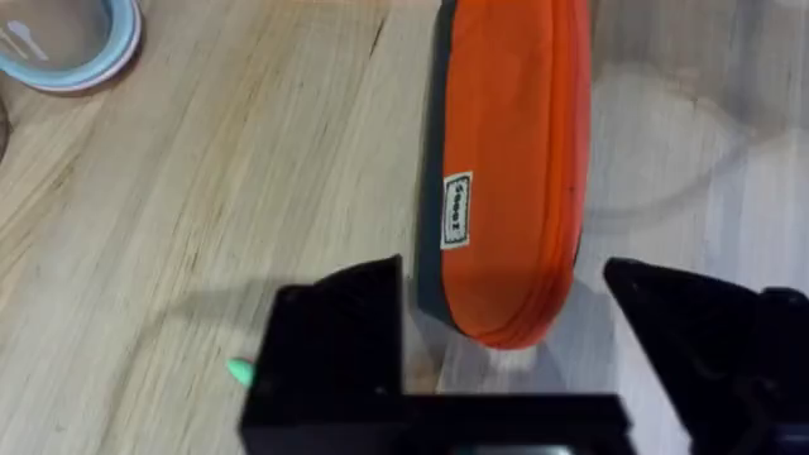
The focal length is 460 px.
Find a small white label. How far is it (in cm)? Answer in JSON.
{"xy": [459, 181], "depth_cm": 22.4}
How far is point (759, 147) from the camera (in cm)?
29.8
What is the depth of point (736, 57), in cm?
31.2
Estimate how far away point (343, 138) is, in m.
0.274
